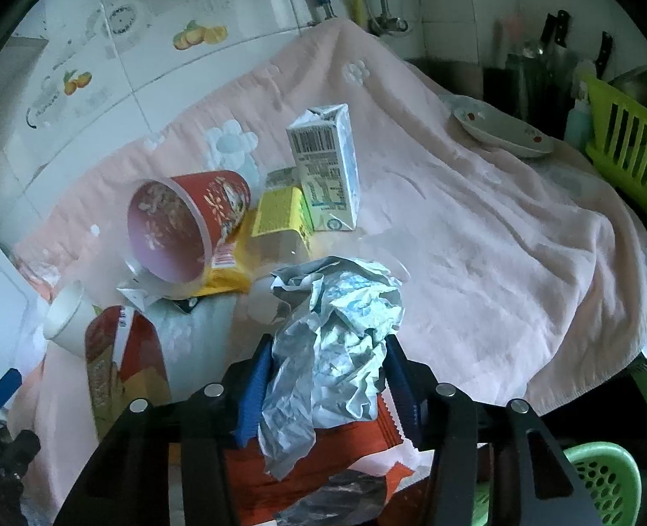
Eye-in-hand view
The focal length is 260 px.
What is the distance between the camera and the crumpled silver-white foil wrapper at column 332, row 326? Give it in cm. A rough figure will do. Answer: approx. 10 cm
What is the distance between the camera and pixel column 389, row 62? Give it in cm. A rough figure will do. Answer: approx. 33 cm
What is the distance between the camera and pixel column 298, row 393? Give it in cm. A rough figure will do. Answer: approx. 8 cm
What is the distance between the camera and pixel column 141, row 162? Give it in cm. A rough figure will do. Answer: approx. 35 cm
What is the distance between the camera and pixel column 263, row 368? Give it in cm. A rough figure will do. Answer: approx. 9 cm
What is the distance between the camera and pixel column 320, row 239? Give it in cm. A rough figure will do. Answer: approx. 25 cm
